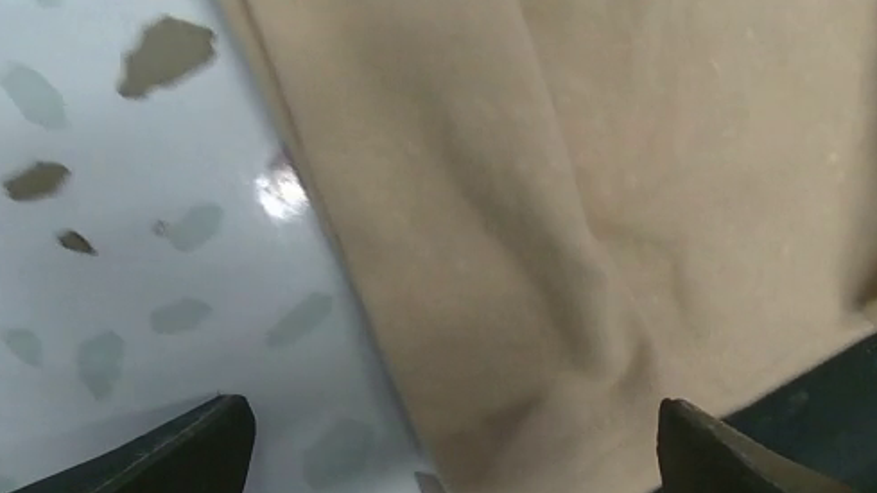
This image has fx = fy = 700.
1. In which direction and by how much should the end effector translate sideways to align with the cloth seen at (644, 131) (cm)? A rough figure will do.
5 right
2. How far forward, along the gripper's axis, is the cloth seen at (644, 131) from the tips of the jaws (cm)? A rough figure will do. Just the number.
7
